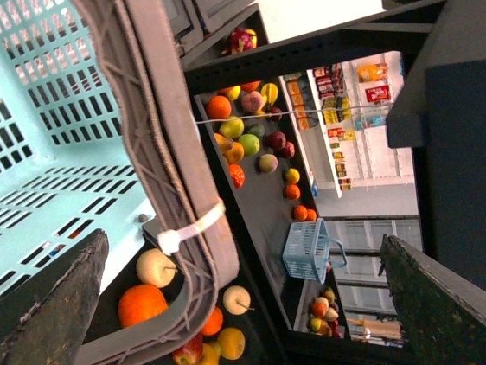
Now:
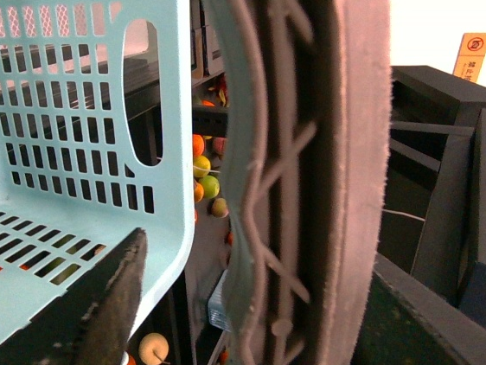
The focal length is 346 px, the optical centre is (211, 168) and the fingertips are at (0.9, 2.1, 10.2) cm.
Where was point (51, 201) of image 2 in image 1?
[84, 150]
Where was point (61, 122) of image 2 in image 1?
[71, 79]
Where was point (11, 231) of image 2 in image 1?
[61, 175]
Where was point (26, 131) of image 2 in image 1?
[50, 98]
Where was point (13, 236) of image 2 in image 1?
[63, 177]
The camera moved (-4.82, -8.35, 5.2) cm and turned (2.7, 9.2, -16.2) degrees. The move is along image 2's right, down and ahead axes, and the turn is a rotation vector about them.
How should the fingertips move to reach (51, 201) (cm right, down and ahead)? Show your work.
Same point in image 1: (84, 150)
Lens distortion: small
Corrected for the turn = (84, 150) rotated by (-2.7, -9.2, 16.2) degrees = (27, 120)
Parallax in y = 120 - 201 = -81 px
Pixels from centre = 120 - 168 = -48 px
Depth = (focal length * move down - pixels from centre * move ahead) / parallax = (346 * (-8.35) - (-48) * 5.2) / (-81) = (-2889.1 - (-249.6)) / (-81) = -2639.5 / (-81) = 32.6 cm
Right of the camera ~ -15.2 cm
Down from the camera ~ 3.2 cm
Offset = (right, down, depth) - fingertips = (-15.2, 3.2, 32.6) - (0.9, 2.1, 10.2) = (-16.1, 1.1, 22.4) cm
Between the fingers? no
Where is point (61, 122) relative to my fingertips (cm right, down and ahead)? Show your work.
Same point in image 1: (71, 79)
Lens distortion: small
Corrected for the turn = (71, 79) rotated by (-2.7, -9.2, 16.2) degrees = (36, 44)
Parallax in y = 44 - 122 = -78 px
Pixels from centre = 44 - 168 = -124 px
Depth = (focal length * move down - pixels from centre * move ahead) / parallax = (346 * (-8.35) - (-124) * 5.2) / (-78) = (-2889.1 - (-644.8)) / (-78) = -2244.3 / (-78) = 28.8 cm
Right of the camera = (x - centre x) * depth / focal length = (61 - 211) * 28.8 / 346 = -12.5 cm
Down from the camera = (y - centre y) * depth / focal length = (122 - 168) * 28.8 / 346 = -3.8 cm
Offset = (right, down, depth) - fingertips = (-12.5, -3.8, 28.8) - (0.9, 2.1, 10.2) = (-13.4, -5.9, 18.6) cm
Between the fingers? no
